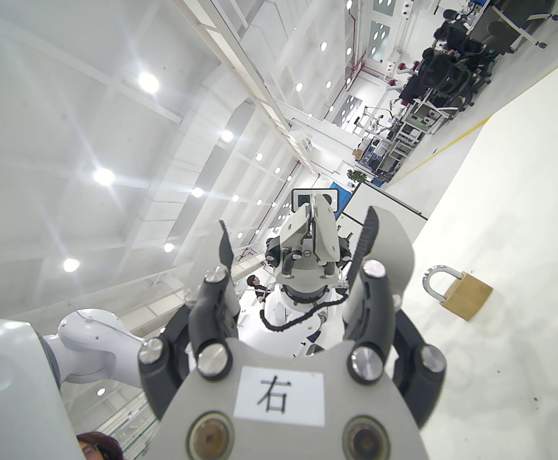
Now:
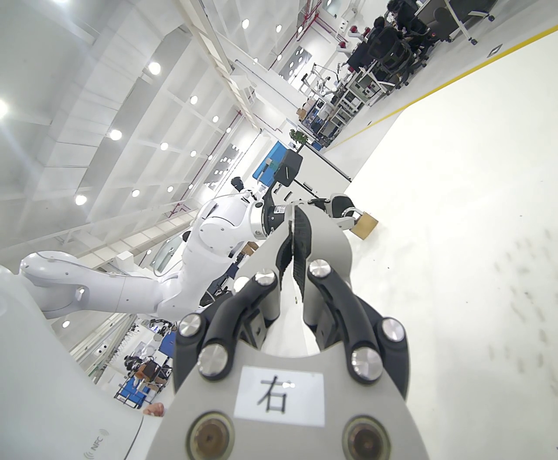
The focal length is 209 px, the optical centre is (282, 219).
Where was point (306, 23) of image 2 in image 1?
[354, 74]
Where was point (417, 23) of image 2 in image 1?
[471, 43]
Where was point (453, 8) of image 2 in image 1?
[509, 17]
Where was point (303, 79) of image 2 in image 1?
[356, 122]
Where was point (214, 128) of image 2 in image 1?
[277, 178]
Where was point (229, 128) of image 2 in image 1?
[290, 177]
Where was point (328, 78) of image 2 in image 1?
[381, 117]
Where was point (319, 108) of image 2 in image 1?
[375, 145]
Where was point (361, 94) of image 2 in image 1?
[420, 124]
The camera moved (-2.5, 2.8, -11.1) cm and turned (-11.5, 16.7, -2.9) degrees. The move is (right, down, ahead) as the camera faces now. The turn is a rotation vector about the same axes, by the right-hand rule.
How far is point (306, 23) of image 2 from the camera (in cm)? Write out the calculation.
In image 1: (354, 74)
Lens distortion: too large to triangulate
Depth ≈ 560.3 cm
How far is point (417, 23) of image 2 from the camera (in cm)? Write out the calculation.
In image 1: (471, 43)
Lens distortion: too large to triangulate
Depth ≈ 345.9 cm
